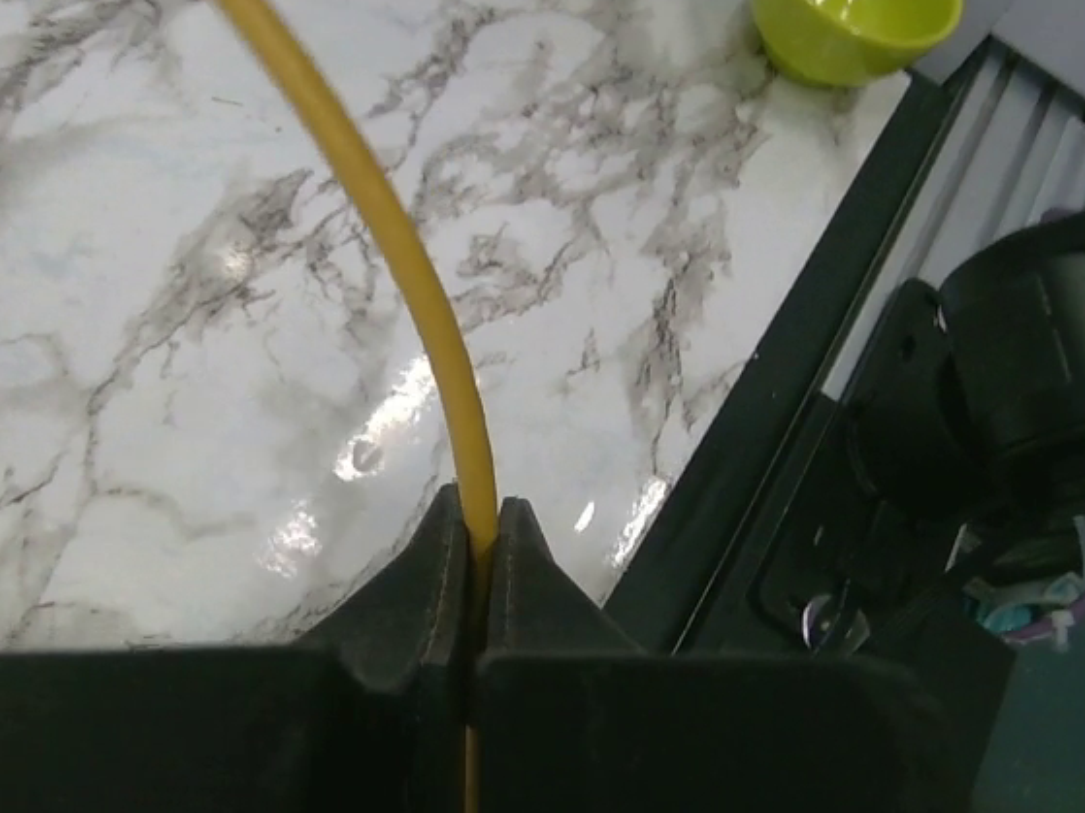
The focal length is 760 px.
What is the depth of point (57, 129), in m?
0.307
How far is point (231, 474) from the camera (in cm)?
27.6
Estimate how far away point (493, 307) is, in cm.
32.6
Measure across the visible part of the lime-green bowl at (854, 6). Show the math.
Actual size ≈ 10.1 cm
Edge pixels: (754, 17), (959, 17)
Size in the image = 959 − 754 = 205 px
